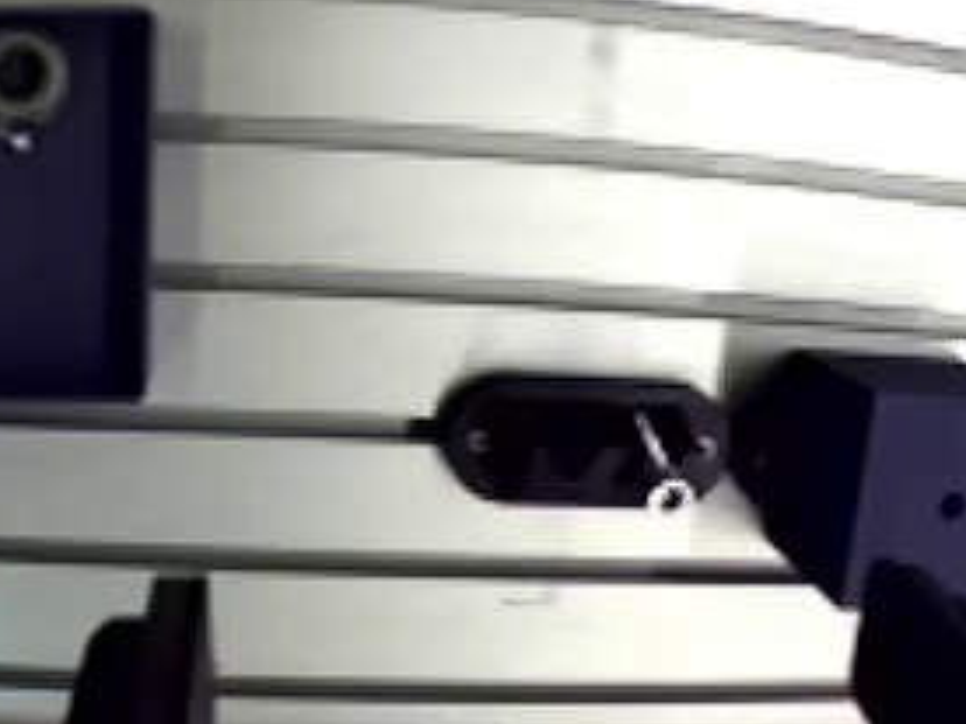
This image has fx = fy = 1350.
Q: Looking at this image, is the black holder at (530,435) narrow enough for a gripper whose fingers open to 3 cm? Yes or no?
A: No
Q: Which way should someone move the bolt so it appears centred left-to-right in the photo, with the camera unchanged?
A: Left
